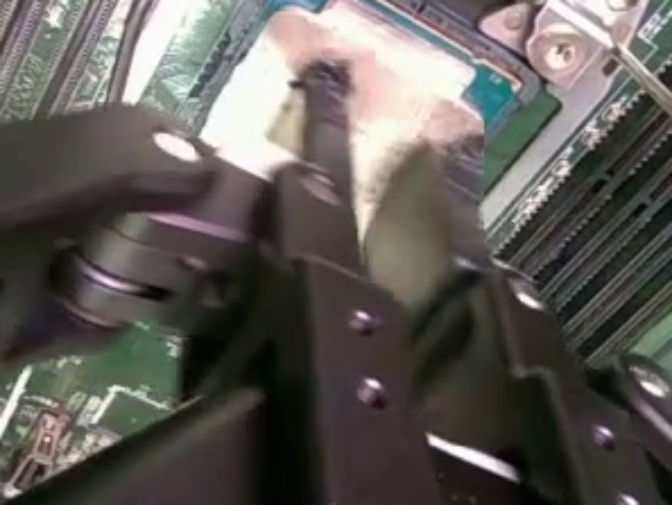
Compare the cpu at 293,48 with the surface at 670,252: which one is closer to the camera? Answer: the cpu at 293,48
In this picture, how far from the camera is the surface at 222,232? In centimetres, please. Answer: about 10.7 cm
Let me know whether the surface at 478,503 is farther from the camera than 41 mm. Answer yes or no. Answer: yes
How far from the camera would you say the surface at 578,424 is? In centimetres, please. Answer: about 9.6 cm
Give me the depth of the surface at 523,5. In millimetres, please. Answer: about 150 mm
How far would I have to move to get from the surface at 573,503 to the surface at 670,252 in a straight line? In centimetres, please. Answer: about 10.8 cm
